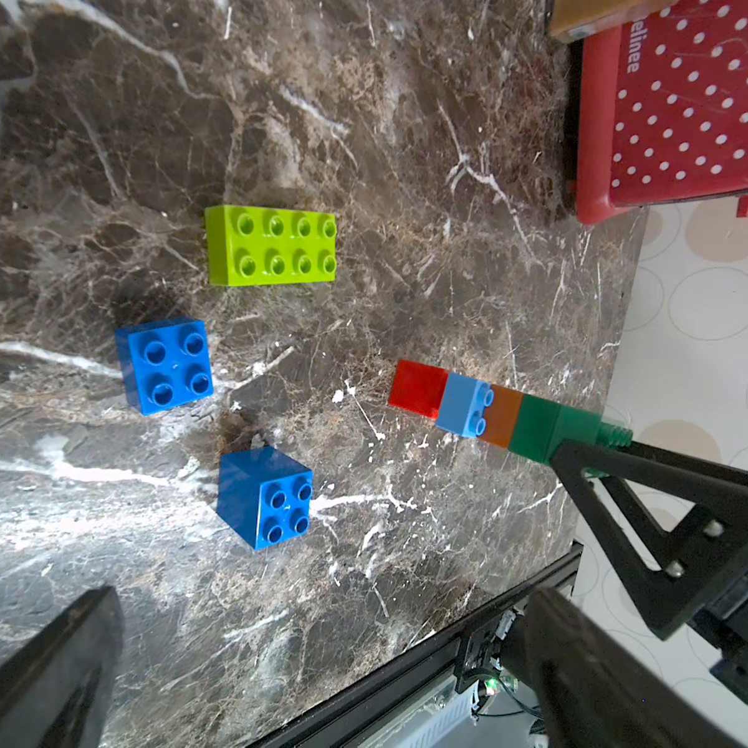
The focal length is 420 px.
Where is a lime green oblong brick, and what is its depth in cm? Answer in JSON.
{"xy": [268, 245], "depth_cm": 19.2}
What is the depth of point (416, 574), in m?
0.37
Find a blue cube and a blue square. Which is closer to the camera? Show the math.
Blue cube: at (159, 349), depth: about 16.6 cm
Blue square: at (467, 393), depth: about 23.8 cm
Comparison: 16.6 < 23.8
Closer to the camera: blue cube
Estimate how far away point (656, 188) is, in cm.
37.9
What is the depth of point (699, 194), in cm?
36.2
